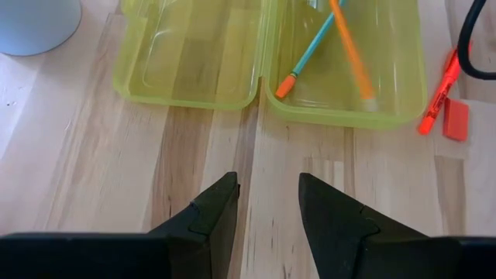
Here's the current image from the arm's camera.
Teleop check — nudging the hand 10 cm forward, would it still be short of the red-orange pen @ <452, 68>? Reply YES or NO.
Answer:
YES
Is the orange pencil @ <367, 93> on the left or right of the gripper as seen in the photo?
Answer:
Right
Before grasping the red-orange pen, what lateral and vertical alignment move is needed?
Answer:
21.4 cm to the right and 3.8 cm up
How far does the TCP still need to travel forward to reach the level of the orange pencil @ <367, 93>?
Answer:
16.9 cm
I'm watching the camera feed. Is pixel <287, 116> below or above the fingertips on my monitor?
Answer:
Above
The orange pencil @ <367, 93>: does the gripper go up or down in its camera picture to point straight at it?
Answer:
Up
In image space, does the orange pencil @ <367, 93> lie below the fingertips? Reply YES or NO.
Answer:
NO
